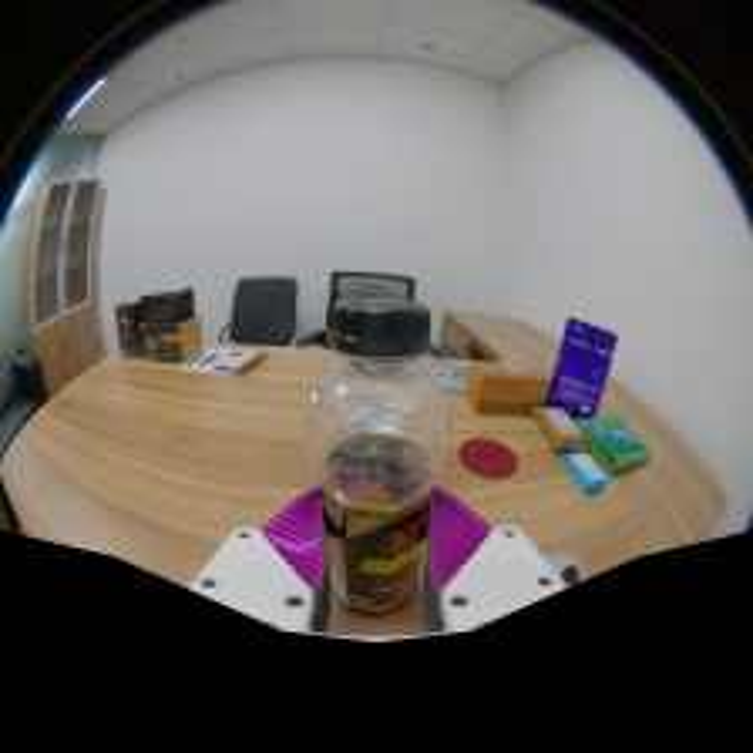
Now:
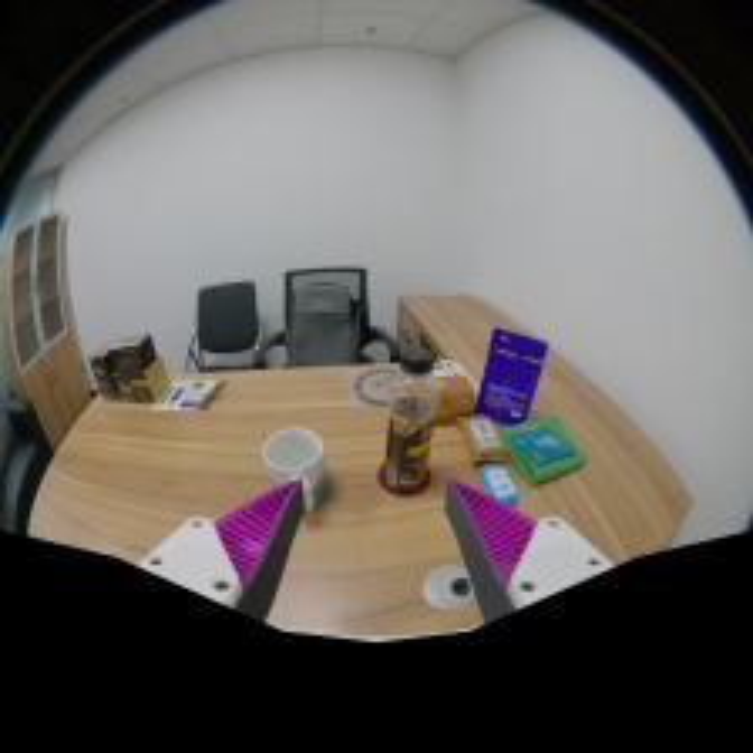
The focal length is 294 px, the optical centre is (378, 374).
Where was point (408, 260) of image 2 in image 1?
[453, 278]
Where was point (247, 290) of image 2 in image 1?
[288, 287]
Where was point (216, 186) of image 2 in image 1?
[268, 180]
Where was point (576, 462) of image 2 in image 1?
[644, 455]
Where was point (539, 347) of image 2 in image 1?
[609, 339]
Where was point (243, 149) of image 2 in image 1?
[298, 147]
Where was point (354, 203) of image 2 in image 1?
[405, 214]
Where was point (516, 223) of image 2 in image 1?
[563, 245]
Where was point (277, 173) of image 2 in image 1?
[330, 175]
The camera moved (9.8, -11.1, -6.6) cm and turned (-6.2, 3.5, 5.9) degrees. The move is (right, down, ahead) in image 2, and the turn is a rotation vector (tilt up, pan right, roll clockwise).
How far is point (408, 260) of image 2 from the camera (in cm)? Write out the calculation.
Match in image 1: (453, 278)
Lens distortion: small
Without the rotation = (453, 278) rotated by (6.2, -3.5, -5.9) degrees = (425, 236)
Disparity in y = 236 - 260 = -24 px
Pixels from centre = 236 - 374 = -138 px
Depth = (focal length × move down - pixels from centre × move ahead) / disparity = (294 × (-11.1) - (-138) × (-6.6)) / (-24) = (-3263.4 - 910.8) / (-24) = -4174.2 / (-24) = 173.9 cm
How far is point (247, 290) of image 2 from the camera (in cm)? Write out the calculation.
Match in image 1: (288, 287)
Lens distortion: too large to triangulate
Depth ≈ 147.5 cm
